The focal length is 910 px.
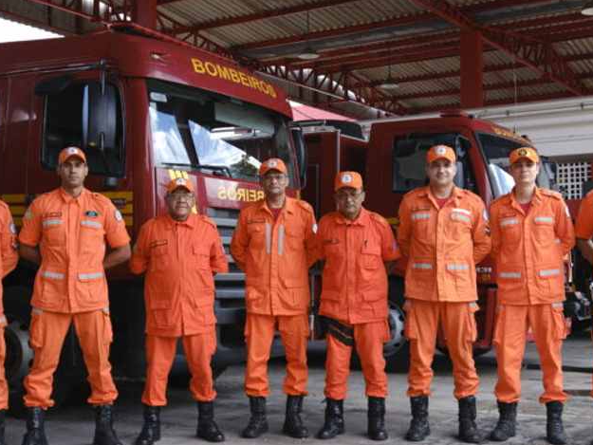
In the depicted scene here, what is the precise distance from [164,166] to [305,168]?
174 cm

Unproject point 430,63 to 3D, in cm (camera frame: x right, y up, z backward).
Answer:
(339, 405, -2315)

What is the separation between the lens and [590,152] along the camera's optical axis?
30.2 feet

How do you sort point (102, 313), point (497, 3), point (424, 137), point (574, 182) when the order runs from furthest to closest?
point (497, 3)
point (574, 182)
point (424, 137)
point (102, 313)

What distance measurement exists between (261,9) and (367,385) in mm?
13849

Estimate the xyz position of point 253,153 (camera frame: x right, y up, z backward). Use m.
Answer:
(-0.31, 0.50, -6.55)

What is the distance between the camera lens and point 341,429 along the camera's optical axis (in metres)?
5.52

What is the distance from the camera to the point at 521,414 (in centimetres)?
609

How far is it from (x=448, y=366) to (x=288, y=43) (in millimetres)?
12328

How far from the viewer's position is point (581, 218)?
5458mm

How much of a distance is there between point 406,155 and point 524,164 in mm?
2821

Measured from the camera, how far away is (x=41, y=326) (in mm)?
5016

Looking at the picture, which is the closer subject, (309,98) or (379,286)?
(379,286)

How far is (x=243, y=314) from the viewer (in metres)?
5.98

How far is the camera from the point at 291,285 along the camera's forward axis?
5.51 metres

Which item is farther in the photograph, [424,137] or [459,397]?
[424,137]

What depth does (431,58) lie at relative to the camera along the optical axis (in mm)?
22366

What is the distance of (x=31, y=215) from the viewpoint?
515 cm

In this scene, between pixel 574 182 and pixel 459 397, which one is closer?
pixel 459 397

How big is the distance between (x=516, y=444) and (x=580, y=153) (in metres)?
4.77

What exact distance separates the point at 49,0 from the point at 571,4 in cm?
953

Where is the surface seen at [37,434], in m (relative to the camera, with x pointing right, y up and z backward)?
(-1.44, -1.17, -5.02)

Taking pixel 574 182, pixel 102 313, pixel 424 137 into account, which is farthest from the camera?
pixel 574 182
